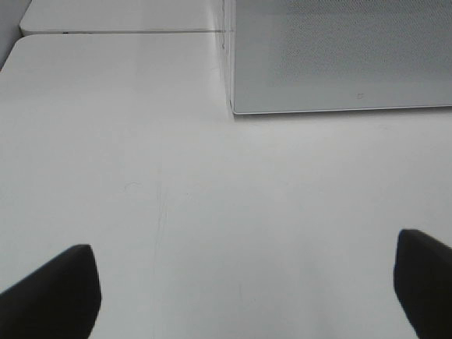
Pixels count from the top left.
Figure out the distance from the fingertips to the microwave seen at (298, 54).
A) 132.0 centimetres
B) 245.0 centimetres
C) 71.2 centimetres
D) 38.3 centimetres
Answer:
D
